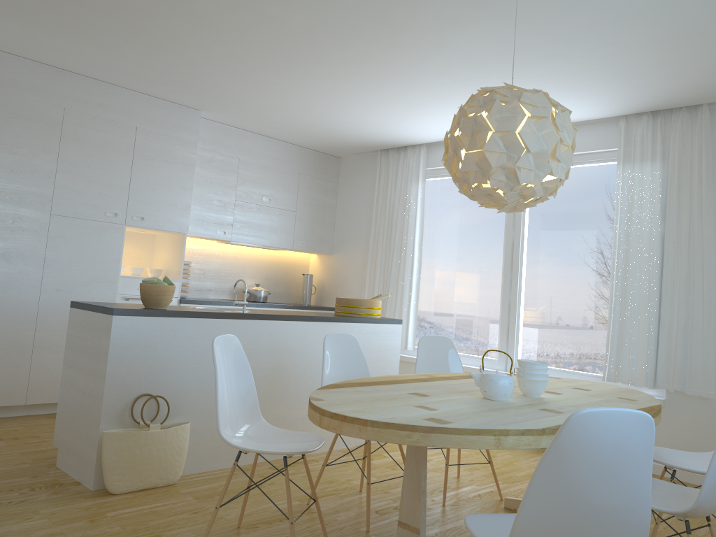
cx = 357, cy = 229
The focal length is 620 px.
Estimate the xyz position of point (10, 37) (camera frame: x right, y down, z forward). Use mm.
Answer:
(-2411, -1334, 4298)

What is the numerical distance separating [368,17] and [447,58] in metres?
0.74

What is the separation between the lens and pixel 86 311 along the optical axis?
141 inches

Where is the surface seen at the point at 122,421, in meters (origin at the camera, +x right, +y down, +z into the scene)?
(-1.28, 1.04, 3.35)

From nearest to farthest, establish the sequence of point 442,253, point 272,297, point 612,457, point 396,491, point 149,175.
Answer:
point 612,457 → point 396,491 → point 149,175 → point 442,253 → point 272,297

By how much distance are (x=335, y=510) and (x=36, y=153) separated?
3461 mm

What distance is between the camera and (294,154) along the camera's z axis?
6820 millimetres

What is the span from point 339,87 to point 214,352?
107 inches

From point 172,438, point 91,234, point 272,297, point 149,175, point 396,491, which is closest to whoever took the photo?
point 172,438

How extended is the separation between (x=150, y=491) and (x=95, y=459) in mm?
336

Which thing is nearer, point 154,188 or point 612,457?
point 612,457

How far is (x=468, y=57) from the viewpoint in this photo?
13.1 feet

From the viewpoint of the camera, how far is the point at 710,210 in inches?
174

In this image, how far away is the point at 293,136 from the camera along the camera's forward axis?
6.48m

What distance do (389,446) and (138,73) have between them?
3.48m

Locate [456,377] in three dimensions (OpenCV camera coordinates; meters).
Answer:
(0.53, 0.80, 3.32)

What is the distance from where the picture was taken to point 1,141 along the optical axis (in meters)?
4.57

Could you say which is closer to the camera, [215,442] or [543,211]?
[215,442]

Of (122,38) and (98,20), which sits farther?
(122,38)

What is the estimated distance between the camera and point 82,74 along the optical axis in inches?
196

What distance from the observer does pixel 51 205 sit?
15.8ft

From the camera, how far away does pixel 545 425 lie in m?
2.18

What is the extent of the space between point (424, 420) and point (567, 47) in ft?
8.56
